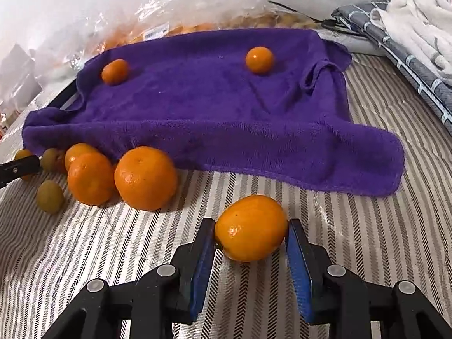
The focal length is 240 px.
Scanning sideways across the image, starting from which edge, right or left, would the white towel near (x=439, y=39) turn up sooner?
right
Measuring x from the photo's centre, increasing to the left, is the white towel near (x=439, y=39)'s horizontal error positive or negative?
negative
